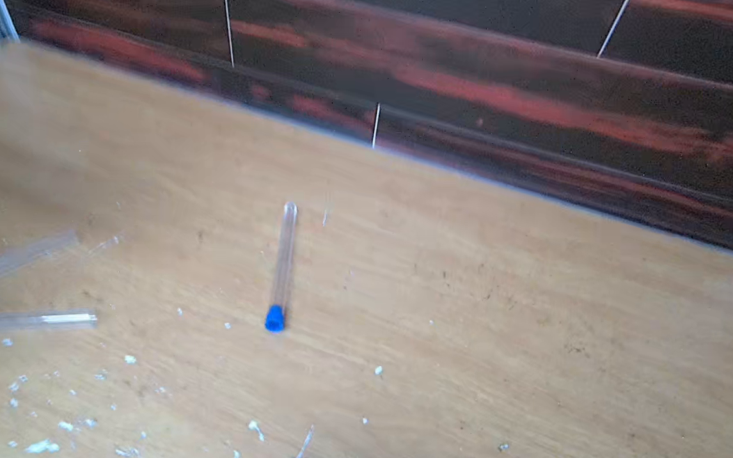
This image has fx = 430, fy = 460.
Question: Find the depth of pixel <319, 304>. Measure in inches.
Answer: Somewhere near 15.7 in.

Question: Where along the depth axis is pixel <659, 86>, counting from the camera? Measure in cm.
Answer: It's roughly 50.2 cm from the lens.

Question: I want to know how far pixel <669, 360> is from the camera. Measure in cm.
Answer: Its depth is about 41.6 cm.

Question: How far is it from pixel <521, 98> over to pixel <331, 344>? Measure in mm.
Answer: Estimated: 362 mm.

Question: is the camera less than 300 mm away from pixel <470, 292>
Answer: no

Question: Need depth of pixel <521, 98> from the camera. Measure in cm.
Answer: Maybe 54.6 cm.

